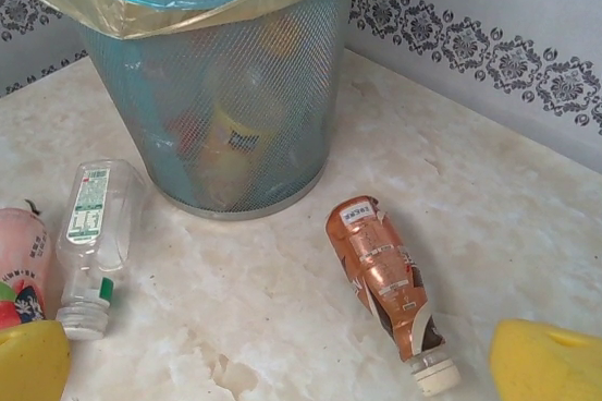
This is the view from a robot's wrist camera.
Query: For the bin at (212,31) and the brown bottle at (381,270), which is farther from the gripper's fingertips?
Result: the brown bottle
Query: gripper needs to avoid the pink bottle at (9,243) — move left or right?
Result: right
Query: In the camera image, is the pink bottle at (9,243) up or down from the bin at (212,31)?
Result: down
